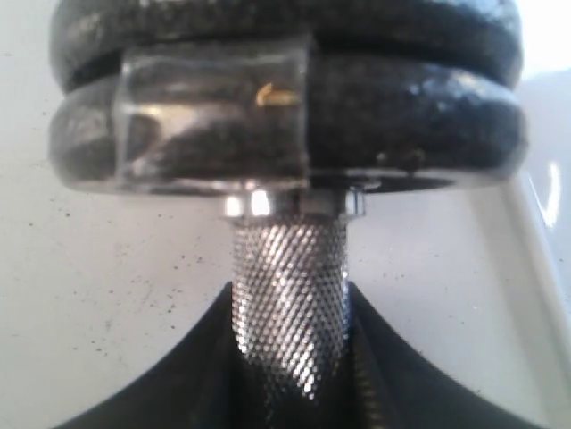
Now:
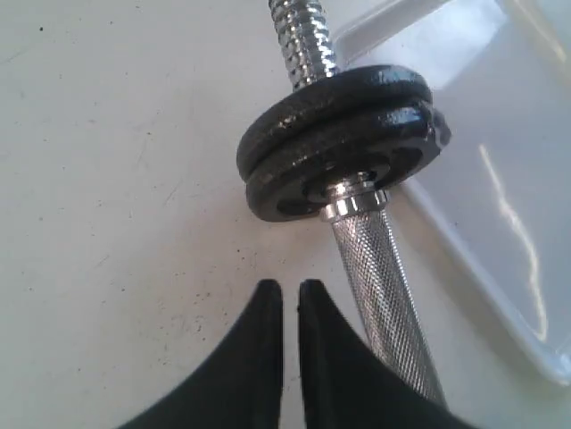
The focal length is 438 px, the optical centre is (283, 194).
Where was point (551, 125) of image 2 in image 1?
out of view
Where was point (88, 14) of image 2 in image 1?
out of view
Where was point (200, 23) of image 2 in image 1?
out of view
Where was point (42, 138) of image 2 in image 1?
out of view
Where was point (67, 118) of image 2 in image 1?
out of view
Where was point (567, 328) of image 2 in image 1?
out of view
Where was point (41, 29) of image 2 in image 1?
out of view
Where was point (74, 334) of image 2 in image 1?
out of view
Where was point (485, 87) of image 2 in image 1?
out of view
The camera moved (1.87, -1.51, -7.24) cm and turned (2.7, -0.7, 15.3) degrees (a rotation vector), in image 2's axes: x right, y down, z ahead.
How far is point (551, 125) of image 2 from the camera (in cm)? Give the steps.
In image 1: out of view, so can't triangulate
Depth by eye ≈ 31.8 cm
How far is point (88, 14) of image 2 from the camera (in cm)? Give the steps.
In image 1: out of view, so can't triangulate
Depth by eye ≈ 23.5 cm
